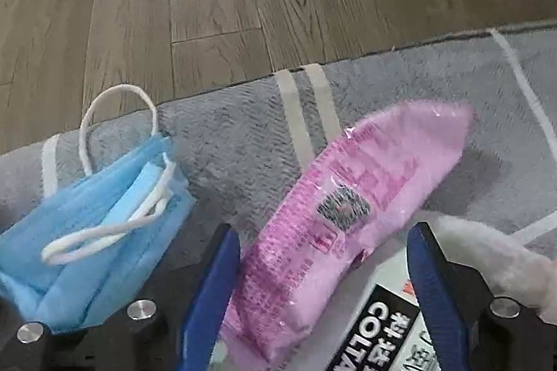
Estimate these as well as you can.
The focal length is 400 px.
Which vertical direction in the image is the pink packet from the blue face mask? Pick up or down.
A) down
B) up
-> B
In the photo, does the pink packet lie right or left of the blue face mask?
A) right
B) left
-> A
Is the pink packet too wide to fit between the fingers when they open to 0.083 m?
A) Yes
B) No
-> B
